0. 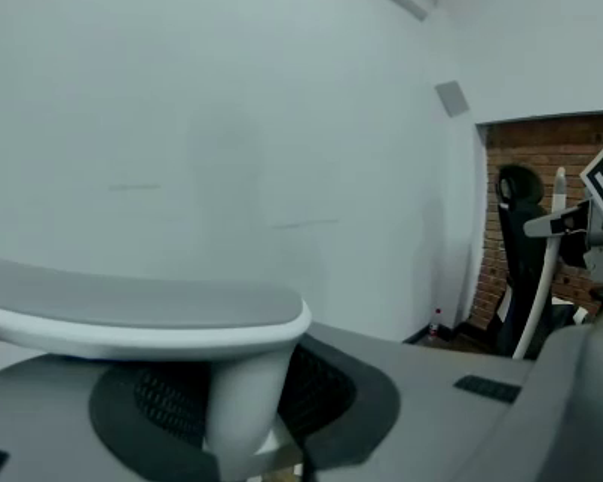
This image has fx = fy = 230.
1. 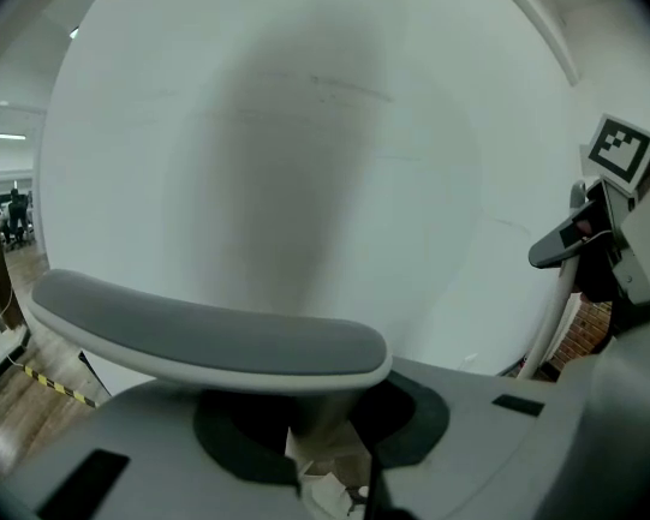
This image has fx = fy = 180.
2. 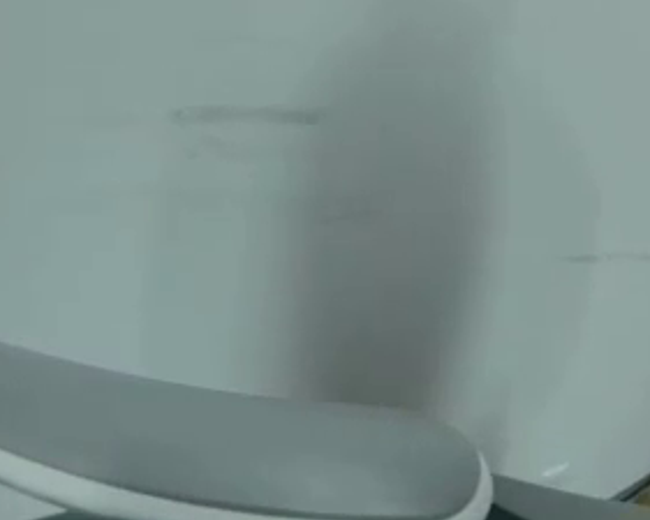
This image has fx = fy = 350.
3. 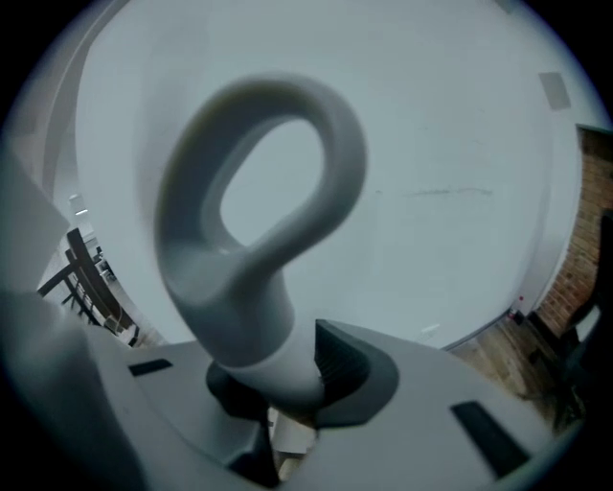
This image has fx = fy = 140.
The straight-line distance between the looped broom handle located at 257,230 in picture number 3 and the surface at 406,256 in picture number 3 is 0.312 m.
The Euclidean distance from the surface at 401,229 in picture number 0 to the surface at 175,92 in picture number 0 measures 1.106 m.
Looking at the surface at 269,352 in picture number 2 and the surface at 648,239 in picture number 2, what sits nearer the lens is the surface at 269,352 in picture number 2.
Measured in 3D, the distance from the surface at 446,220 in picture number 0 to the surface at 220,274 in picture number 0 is 1.394 m.
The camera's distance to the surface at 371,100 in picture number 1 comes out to 0.229 m.
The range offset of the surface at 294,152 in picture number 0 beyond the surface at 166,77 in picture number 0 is 0.277 m.
